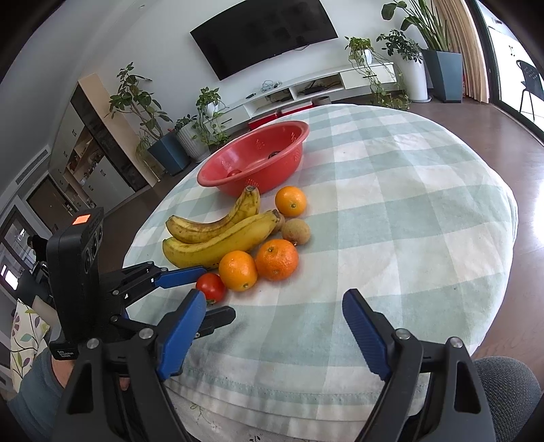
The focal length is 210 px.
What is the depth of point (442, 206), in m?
0.16
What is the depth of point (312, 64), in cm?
156.2
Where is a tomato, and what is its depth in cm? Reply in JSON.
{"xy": [210, 284], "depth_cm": 19.5}
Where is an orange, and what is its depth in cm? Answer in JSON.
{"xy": [276, 260], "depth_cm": 17.8}
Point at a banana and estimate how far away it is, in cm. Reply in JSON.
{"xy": [252, 231], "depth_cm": 20.3}
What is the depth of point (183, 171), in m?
2.43
